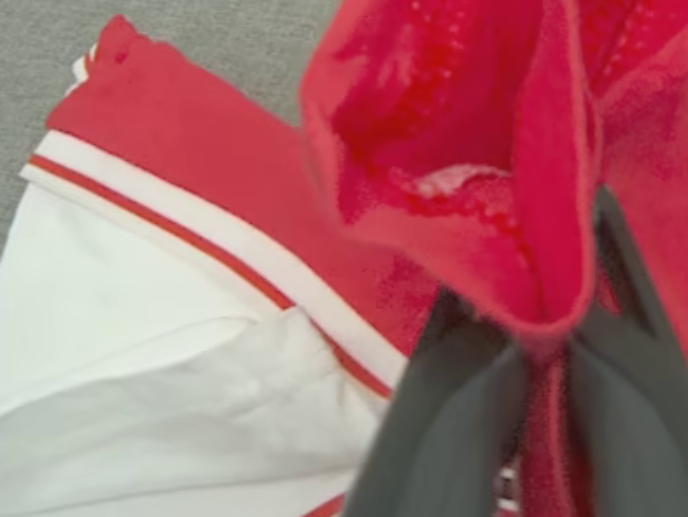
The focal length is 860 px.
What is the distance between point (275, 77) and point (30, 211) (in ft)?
0.278

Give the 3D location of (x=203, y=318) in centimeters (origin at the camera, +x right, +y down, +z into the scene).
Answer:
(-3.5, 1.5, 24.1)

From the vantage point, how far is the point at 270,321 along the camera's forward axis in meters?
0.218

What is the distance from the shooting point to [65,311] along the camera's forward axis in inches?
10.19

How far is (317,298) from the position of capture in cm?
23.1

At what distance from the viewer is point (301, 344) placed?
213 millimetres

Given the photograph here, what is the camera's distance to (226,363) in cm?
21.7

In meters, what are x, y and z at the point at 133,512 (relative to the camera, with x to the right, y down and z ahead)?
(-0.049, 0.061, 0.233)

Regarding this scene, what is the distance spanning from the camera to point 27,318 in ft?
0.862

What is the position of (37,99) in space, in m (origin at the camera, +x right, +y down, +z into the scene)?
(-0.105, -0.056, 0.321)

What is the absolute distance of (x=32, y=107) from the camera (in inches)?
12.58

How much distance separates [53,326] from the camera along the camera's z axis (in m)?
0.258

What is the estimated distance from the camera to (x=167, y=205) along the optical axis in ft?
0.847
